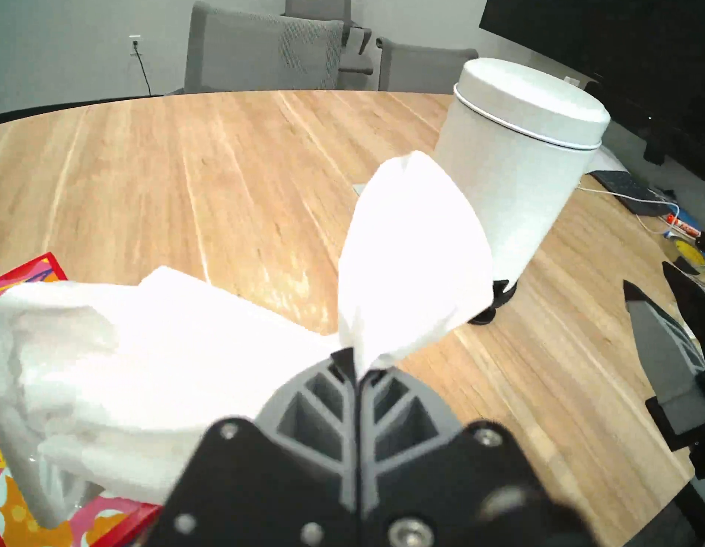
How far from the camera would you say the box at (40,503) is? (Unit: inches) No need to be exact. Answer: 6
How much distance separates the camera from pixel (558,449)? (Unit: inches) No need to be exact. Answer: 14
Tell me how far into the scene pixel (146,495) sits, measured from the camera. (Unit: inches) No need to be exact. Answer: 6
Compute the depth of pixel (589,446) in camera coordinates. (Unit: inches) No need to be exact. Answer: 14
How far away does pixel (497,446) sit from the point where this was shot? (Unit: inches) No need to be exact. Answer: 3
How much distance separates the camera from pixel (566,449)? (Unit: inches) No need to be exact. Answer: 14
